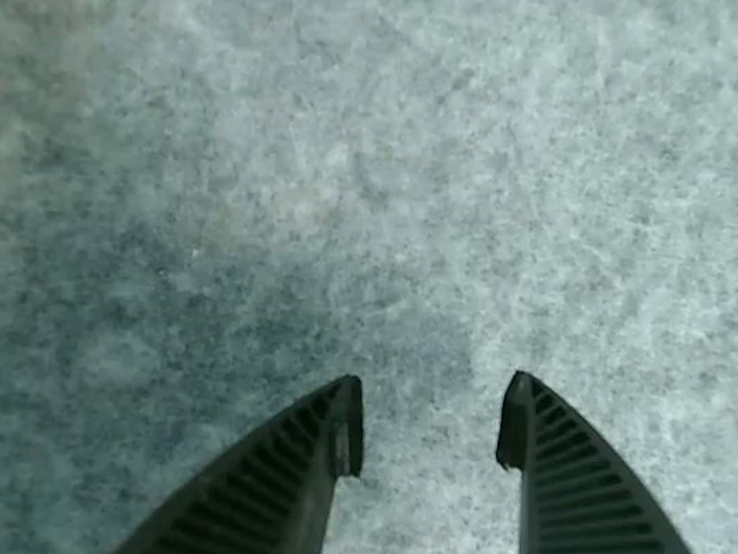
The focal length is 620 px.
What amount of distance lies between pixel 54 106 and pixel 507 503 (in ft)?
0.426

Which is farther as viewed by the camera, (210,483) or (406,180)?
(406,180)

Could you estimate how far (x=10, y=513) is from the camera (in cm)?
12.8

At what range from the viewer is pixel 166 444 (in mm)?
132

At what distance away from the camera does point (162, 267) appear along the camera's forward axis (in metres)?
0.135

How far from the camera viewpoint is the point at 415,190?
0.142 m

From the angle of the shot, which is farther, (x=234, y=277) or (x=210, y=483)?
(x=234, y=277)

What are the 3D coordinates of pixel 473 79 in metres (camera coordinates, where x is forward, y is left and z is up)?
(0.145, -0.025, 0.047)

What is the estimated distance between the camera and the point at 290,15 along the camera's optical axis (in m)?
0.143

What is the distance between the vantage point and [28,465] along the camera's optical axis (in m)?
0.129

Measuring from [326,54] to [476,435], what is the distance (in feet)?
0.304

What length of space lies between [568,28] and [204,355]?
0.115 metres

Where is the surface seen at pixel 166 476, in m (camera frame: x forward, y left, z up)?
(0.131, 0.041, -0.041)

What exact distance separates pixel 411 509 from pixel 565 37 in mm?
116

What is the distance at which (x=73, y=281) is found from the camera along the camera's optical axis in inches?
5.22

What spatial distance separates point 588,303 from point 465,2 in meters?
0.078

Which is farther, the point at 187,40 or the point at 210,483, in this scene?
the point at 187,40

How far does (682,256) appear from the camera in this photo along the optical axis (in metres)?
0.146

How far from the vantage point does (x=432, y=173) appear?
14.2 centimetres

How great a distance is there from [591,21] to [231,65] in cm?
8.8

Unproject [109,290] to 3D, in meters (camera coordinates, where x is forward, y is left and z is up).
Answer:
(0.133, 0.054, -0.003)
